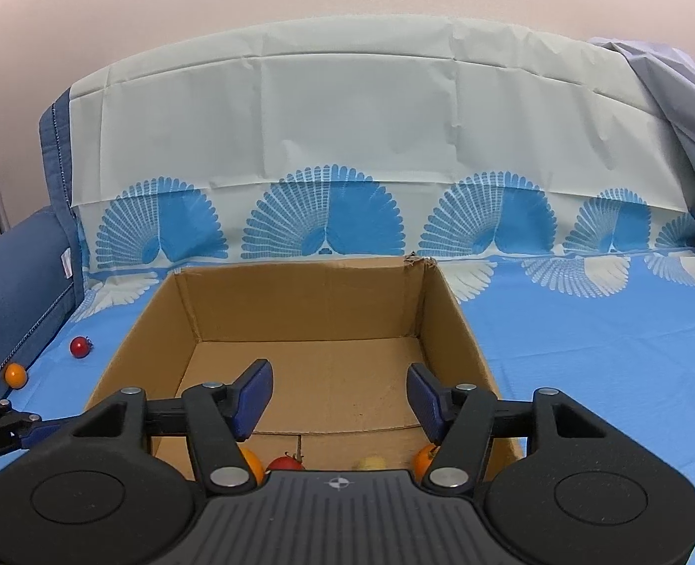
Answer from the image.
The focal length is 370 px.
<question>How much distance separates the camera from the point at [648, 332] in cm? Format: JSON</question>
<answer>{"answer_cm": 42}</answer>
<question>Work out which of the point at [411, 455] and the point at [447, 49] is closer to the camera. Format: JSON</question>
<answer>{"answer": "point at [411, 455]"}</answer>
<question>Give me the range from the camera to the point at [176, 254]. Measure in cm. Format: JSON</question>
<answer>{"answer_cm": 62}</answer>
